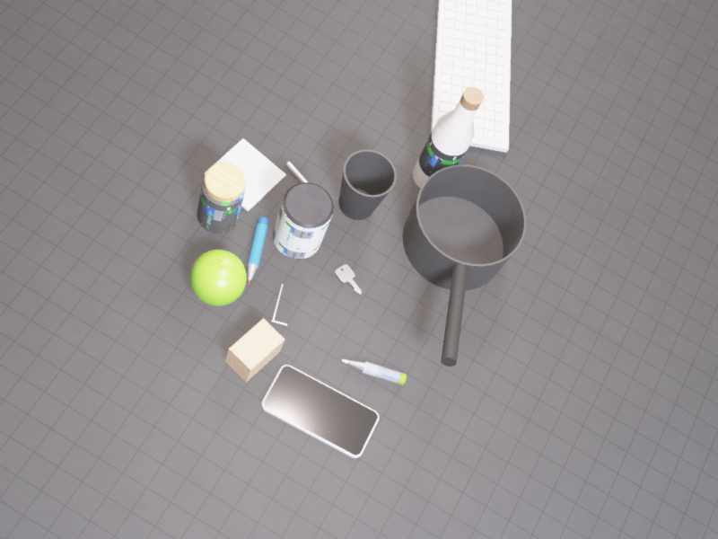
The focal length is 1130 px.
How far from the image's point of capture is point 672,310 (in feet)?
5.910

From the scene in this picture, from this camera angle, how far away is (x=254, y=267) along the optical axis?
1.665 meters

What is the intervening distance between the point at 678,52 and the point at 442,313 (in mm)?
715

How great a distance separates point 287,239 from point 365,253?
0.456 feet

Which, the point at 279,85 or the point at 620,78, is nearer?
the point at 279,85

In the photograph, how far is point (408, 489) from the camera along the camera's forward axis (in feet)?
5.204

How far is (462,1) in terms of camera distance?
1958 millimetres

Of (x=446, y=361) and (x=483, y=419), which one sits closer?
(x=446, y=361)

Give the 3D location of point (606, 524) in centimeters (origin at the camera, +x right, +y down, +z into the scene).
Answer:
(35.4, 36.4, 162.5)

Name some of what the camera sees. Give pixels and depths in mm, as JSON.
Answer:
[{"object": "box", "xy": [254, 349], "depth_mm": 1571}, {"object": "cup", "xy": [366, 180], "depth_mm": 1749}]

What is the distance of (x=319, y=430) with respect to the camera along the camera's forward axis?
1.586m

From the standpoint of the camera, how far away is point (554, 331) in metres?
1.741

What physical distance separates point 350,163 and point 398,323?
0.820 ft

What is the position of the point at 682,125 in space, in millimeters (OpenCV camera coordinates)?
(560, -249, 1966)

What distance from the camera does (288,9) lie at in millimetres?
1895

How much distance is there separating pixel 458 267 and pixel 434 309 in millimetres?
99

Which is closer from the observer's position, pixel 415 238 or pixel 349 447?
pixel 349 447

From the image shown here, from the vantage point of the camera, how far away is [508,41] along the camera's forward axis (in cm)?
194.6
